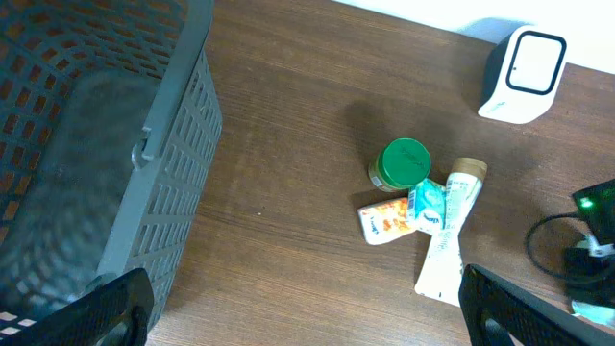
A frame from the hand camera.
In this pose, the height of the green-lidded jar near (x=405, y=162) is 3.2 inches.
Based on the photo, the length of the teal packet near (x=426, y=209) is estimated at 3.1 inches.
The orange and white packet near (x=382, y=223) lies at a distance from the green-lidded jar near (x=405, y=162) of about 3.9 inches.
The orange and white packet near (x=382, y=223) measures 2.5 inches across.
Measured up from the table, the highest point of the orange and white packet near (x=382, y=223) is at 1.1 inches.
